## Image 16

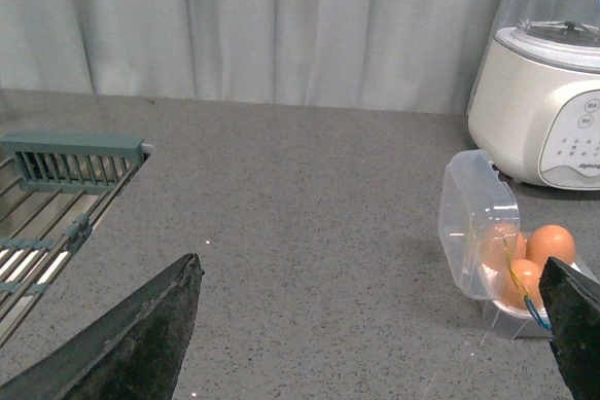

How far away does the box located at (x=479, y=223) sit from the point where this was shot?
301 mm
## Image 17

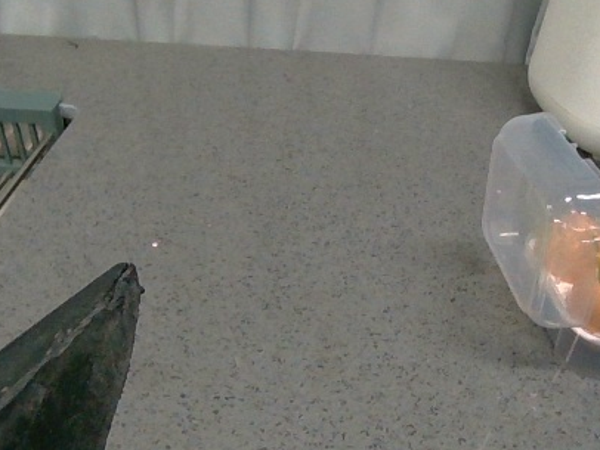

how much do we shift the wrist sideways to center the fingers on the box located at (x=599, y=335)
right 147 mm
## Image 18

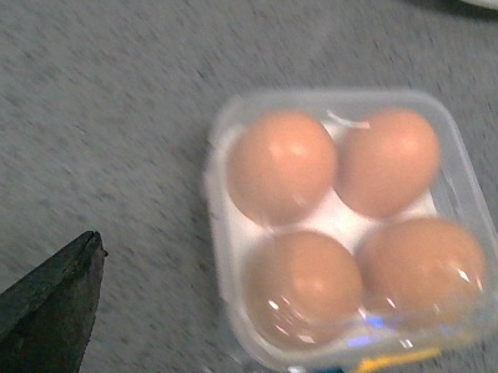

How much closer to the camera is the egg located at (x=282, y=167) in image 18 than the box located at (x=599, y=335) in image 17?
161 mm
